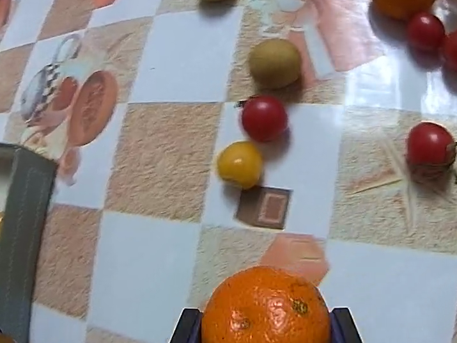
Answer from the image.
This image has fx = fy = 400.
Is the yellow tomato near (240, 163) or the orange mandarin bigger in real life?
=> The orange mandarin.
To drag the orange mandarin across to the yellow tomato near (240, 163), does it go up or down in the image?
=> Up.
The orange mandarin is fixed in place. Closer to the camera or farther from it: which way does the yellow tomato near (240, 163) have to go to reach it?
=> Closer.
